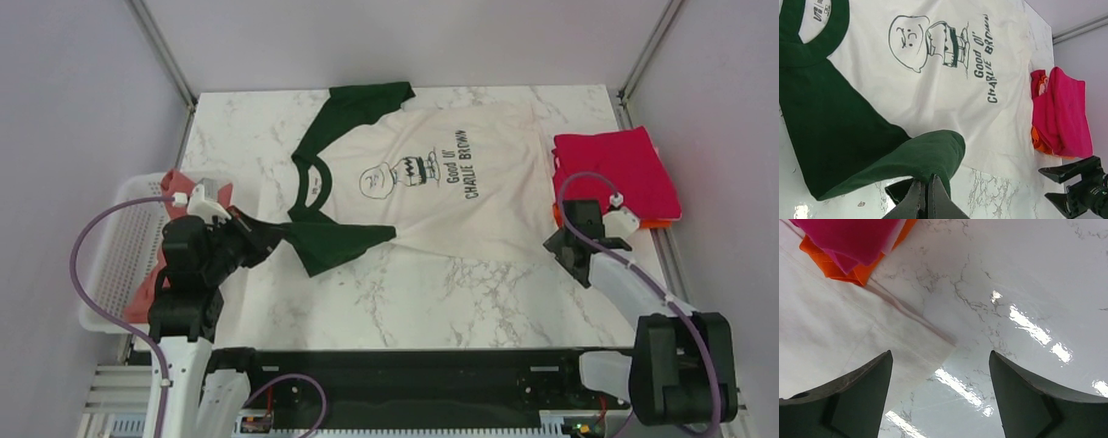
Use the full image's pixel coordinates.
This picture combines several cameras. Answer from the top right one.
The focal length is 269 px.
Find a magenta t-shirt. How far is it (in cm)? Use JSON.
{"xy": [1067, 116], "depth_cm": 69.1}
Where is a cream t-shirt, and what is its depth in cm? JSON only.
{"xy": [878, 85], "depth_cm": 38.0}
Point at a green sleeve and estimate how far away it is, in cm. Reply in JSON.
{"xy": [843, 140], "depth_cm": 33.1}
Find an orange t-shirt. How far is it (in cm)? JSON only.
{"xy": [1039, 143], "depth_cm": 68.9}
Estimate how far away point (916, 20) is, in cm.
44.7
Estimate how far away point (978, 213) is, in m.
0.508
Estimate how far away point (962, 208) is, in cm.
48.0
